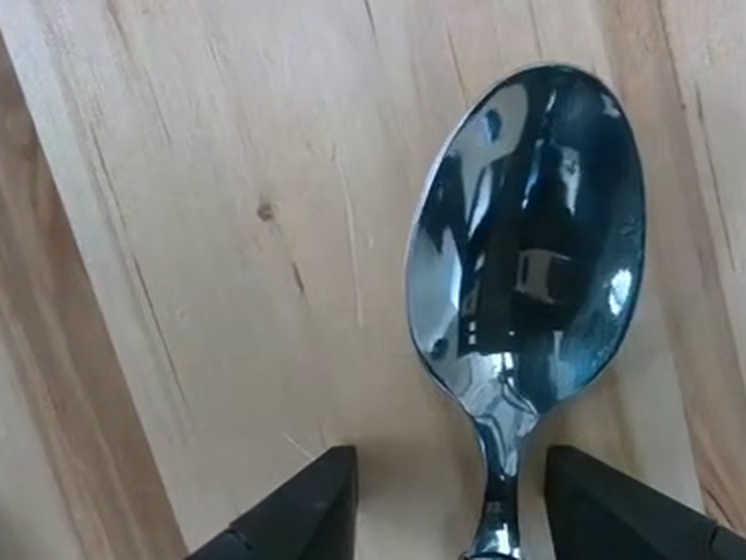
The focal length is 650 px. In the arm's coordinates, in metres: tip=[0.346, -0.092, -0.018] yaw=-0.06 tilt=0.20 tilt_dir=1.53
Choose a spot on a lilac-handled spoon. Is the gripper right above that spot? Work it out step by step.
Lilac-handled spoon: pixel (525, 341)
Where the gripper would land: (457, 478)
Gap right in the picture ~ 0.009 m
Gap up in the picture ~ 0.025 m
Picture right, in the arm's axes = (cos(yaw), sin(yaw)) = (cos(-0.06), sin(-0.06)) = (0.998, -0.060)
Picture up, in the arm's axes = (-sin(yaw), cos(yaw)) = (0.060, 0.998)
Move = gap right * picture right + gap up * picture up = 0.009 * (0.998, -0.060) + 0.025 * (0.060, 0.998) = (0.010, 0.024) m
New position = tip + move = (0.346, -0.092) + (0.010, 0.024) = (0.356, -0.068) m
Length of the move = sqrt(0.010**2 + 0.024**2) = 0.026 m
Lined up (within 0.02 m)? 0.026 >= 0.02, so no
